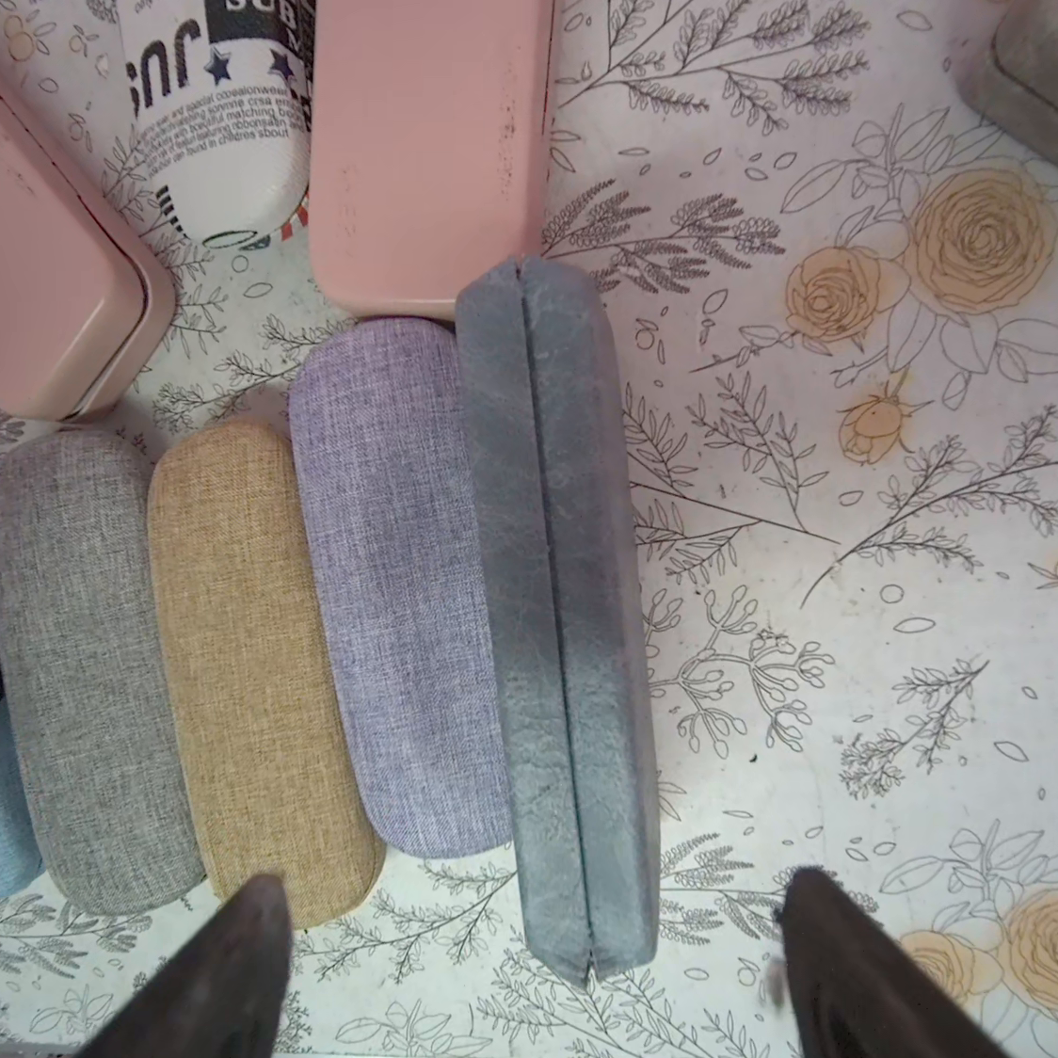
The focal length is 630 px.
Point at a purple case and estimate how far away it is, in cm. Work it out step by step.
Location: (394, 587)
Edge pixels: (365, 321), (430, 858)
Apparent size = √((430 - 365)² + (858 - 321)²) = 541 px
Actual size ≈ 15.4 cm
Depth = focal length × actual size / apparent size = 630 × 15.4 / 541 = 17.9 cm
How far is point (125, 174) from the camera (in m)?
0.228
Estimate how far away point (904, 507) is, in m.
0.197
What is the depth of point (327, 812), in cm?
20.9
